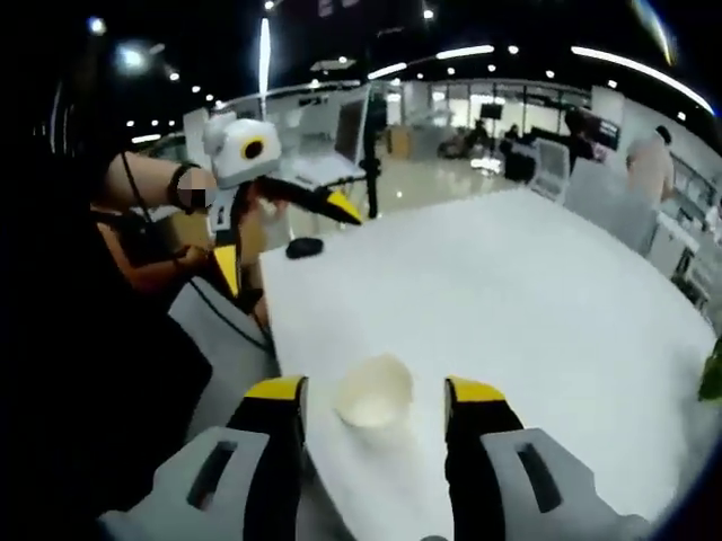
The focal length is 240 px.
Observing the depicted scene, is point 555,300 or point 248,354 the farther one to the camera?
point 555,300

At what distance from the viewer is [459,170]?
439.6 cm

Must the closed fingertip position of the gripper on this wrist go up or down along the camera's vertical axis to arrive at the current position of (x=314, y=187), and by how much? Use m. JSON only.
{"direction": "up", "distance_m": 0.159}

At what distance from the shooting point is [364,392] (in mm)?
196

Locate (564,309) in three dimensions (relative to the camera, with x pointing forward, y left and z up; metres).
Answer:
(0.369, -0.389, -0.071)

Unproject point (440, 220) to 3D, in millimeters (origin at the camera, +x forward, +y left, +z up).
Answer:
(690, -203, 164)

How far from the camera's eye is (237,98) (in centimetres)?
378.9

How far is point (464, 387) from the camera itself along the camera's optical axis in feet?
0.321

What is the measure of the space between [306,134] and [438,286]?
19.592 feet

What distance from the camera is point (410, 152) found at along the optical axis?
491.3 centimetres

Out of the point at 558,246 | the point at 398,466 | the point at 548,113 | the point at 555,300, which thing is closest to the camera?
the point at 398,466

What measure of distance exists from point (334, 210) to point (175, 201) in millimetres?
236

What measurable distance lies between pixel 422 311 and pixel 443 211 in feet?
1.501

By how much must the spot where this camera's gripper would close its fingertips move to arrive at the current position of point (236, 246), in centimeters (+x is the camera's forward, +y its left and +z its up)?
(7.5, 14.2, 8.3)

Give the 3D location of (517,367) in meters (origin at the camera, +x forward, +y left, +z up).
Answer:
(0.294, -0.217, -0.141)

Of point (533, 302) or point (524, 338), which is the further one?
point (533, 302)

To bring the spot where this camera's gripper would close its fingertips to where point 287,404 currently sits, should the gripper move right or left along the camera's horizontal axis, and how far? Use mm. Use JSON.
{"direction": "left", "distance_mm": 45}

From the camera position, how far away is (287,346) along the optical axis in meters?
0.365

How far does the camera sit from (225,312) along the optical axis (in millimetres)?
309

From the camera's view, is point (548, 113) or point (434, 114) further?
point (434, 114)

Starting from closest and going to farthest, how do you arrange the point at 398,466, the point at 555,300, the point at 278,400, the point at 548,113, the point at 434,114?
1. the point at 278,400
2. the point at 398,466
3. the point at 555,300
4. the point at 548,113
5. the point at 434,114

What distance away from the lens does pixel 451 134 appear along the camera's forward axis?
15.415ft

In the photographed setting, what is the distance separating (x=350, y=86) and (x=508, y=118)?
3.863m

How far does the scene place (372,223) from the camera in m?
0.695

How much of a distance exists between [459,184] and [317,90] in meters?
4.128

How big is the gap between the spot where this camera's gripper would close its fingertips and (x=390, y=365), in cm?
9.2

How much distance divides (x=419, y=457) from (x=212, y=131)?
430mm
